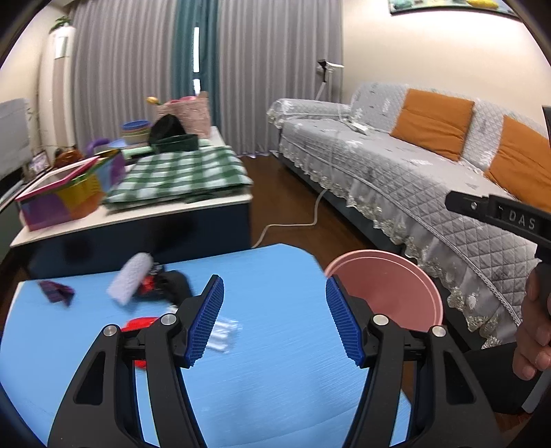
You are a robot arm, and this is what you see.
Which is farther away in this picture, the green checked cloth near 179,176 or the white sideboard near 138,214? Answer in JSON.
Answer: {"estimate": "green checked cloth"}
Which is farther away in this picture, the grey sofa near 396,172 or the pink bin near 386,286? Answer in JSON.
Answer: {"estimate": "grey sofa"}
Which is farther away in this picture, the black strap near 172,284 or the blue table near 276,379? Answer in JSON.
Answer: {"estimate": "black strap"}
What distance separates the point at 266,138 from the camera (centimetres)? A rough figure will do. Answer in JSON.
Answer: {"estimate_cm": 209}
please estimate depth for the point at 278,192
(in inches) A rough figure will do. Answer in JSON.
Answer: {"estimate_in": 53}
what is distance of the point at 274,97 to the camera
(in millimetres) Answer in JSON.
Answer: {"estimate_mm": 1879}
